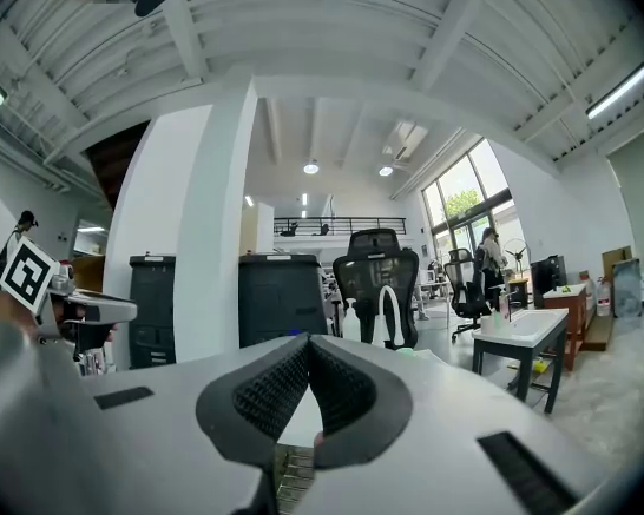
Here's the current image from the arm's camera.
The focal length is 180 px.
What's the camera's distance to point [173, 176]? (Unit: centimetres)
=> I'd say 138 cm.
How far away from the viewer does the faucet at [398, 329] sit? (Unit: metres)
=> Roughly 0.51 m.
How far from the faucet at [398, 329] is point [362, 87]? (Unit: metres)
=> I'd say 1.73 m.
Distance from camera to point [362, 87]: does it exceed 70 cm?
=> yes
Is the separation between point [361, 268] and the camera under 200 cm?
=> yes
